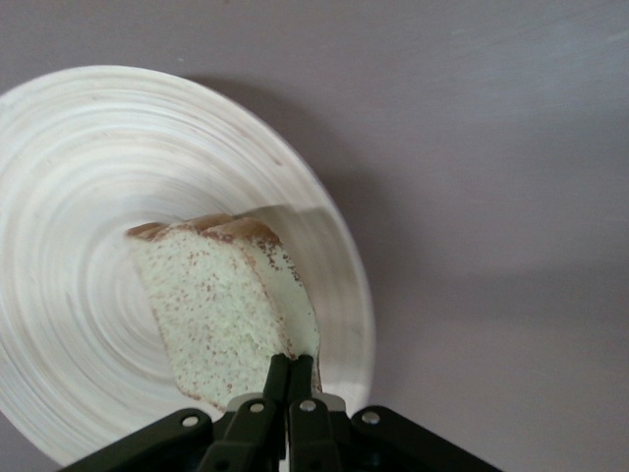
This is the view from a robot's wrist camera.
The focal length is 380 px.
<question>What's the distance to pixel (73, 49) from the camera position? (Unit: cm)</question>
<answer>24.5 cm</answer>
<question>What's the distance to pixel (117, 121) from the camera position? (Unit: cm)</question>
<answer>21.4 cm</answer>
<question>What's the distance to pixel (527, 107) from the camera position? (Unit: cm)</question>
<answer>20.0 cm</answer>
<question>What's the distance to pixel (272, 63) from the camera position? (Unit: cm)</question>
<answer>22.2 cm</answer>
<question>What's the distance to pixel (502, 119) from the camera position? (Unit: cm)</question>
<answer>20.4 cm</answer>
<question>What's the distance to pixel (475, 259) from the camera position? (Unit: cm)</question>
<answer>22.5 cm</answer>
